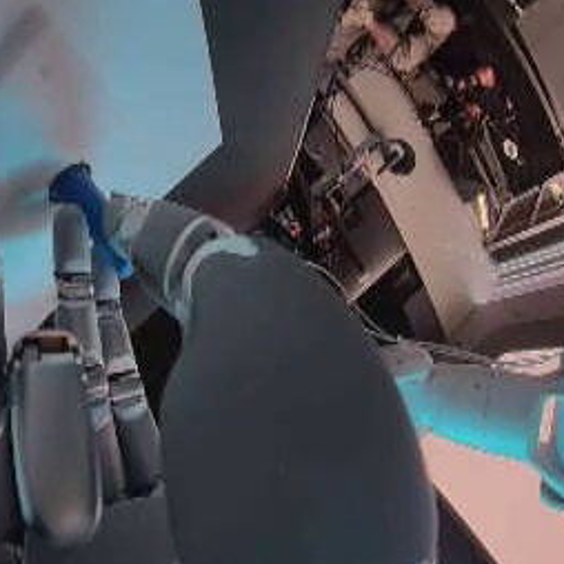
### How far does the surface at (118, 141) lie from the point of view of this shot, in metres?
Maybe 0.124 metres.

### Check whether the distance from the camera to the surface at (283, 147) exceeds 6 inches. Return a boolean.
True

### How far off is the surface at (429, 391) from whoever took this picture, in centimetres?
It's about 42.4 centimetres away.

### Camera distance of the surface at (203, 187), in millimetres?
I'd estimate 267 millimetres.

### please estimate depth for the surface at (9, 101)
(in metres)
That's 0.060 metres.

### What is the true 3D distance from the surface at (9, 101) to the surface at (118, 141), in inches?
The distance is about 2.5 inches.

